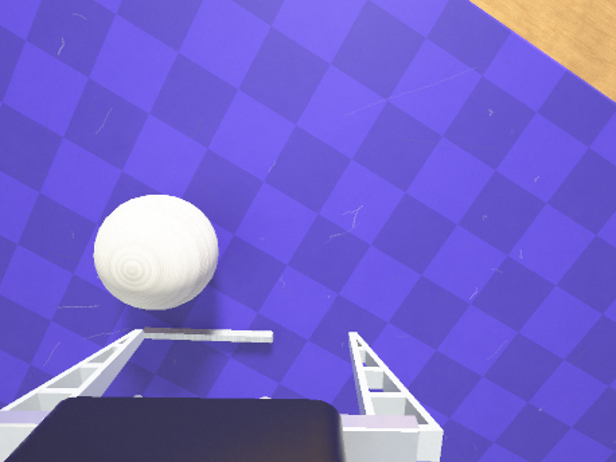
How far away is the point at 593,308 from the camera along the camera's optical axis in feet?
0.713

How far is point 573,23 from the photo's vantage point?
3.130 ft

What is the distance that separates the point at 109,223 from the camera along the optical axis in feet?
0.543

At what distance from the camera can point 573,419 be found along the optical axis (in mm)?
234

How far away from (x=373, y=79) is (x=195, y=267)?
12.9cm

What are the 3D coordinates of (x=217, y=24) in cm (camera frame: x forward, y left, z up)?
(18.9, 4.6, 10.4)

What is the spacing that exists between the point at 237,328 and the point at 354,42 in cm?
17.2

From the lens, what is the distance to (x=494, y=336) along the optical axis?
223 mm

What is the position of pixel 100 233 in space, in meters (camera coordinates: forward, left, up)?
(0.167, 0.093, -0.001)

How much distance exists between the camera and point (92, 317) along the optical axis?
0.226 metres

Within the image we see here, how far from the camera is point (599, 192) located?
0.203 m

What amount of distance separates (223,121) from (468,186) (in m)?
0.137

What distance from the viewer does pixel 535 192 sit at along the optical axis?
204 mm
